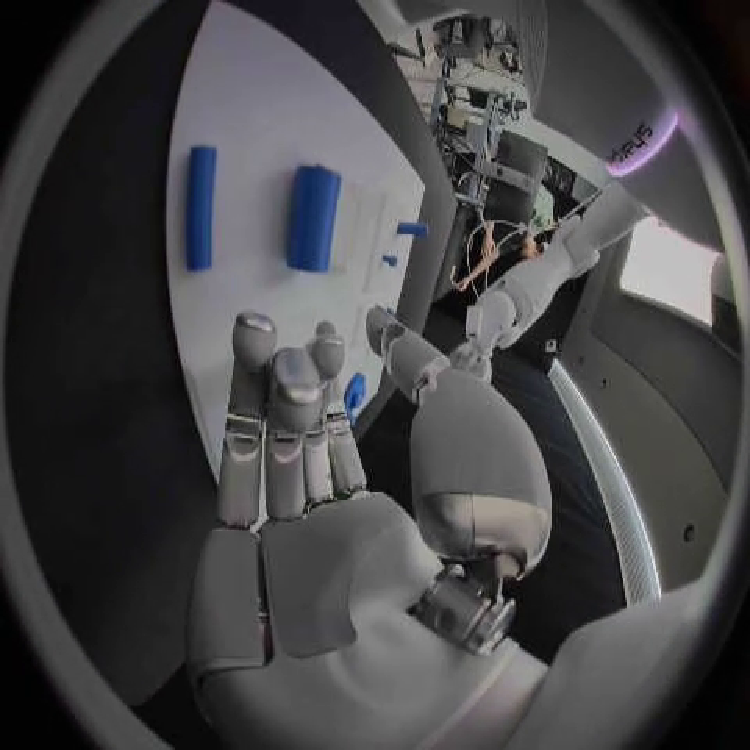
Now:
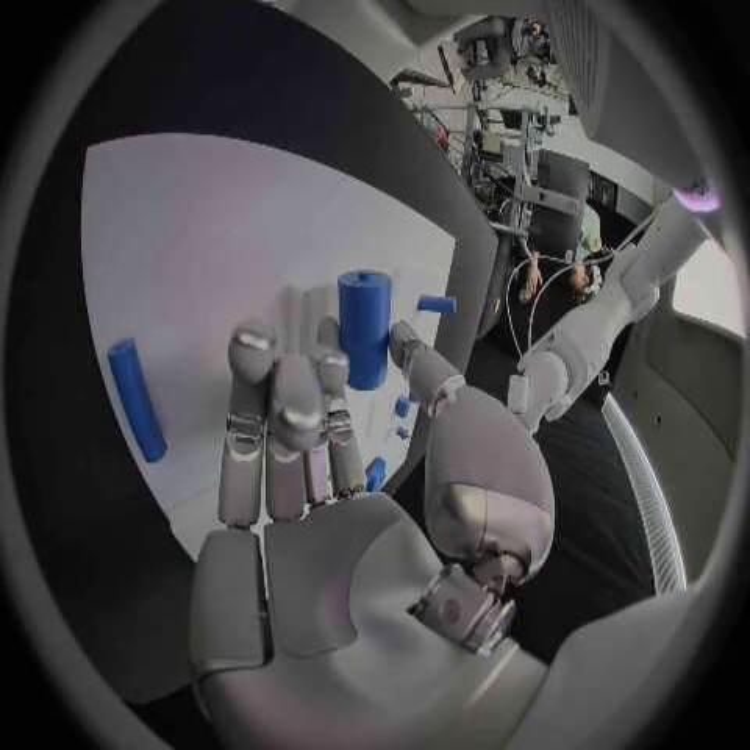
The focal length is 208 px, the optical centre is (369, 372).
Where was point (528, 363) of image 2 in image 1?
[483, 300]
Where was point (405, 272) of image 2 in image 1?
[388, 201]
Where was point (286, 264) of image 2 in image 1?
[310, 152]
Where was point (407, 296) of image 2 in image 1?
[388, 221]
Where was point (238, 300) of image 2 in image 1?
[272, 165]
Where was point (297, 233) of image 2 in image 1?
[320, 131]
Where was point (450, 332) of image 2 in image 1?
[416, 272]
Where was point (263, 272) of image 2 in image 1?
[293, 150]
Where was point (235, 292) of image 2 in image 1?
[271, 157]
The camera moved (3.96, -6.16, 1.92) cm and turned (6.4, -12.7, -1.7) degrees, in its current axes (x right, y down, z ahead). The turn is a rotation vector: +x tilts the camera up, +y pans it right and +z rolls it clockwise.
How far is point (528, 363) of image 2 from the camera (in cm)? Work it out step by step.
Same point in image 1: (483, 300)
Lens distortion: too large to triangulate
Depth: about 29.9 cm
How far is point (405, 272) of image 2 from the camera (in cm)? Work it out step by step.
Same point in image 1: (388, 201)
Lens distortion: too large to triangulate
Depth: about 21.1 cm
